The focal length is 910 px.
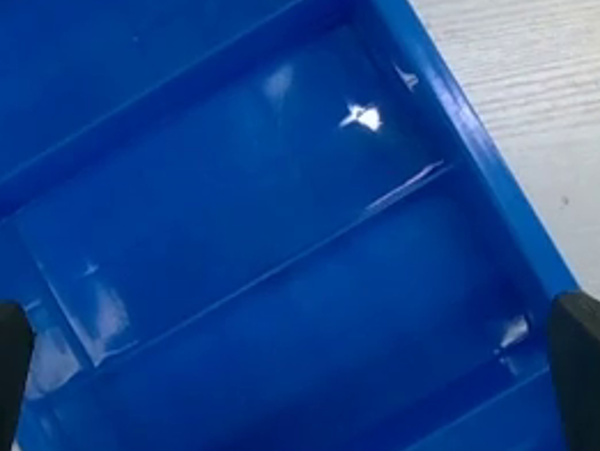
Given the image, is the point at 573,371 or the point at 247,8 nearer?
the point at 573,371

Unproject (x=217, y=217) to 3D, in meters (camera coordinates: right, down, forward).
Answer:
(-0.036, -0.004, 0.395)

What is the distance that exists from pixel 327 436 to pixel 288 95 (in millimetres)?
147

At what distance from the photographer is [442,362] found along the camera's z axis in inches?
15.26

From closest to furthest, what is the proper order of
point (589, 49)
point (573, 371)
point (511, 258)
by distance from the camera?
point (573, 371) < point (511, 258) < point (589, 49)

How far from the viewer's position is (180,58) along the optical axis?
39.5cm

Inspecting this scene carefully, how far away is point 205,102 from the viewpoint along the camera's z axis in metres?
0.391

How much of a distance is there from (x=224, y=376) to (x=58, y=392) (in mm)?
72

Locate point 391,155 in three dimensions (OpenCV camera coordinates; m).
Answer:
(0.039, -0.030, 0.388)

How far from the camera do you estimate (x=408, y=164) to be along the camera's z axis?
0.388 metres

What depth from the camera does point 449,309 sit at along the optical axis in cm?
38.6

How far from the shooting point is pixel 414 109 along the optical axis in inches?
14.86

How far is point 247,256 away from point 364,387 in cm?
7.5

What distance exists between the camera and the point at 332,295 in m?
0.390

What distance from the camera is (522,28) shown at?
0.387 m

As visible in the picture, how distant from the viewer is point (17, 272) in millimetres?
377

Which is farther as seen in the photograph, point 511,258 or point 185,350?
point 185,350

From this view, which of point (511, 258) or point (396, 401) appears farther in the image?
point (396, 401)

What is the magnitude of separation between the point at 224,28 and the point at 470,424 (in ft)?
0.655

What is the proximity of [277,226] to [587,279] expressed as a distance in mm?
135

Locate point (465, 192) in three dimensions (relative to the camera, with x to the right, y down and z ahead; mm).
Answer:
(66, -13, 360)

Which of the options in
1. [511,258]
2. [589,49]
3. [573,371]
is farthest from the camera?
[589,49]

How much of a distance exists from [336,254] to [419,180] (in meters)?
0.047
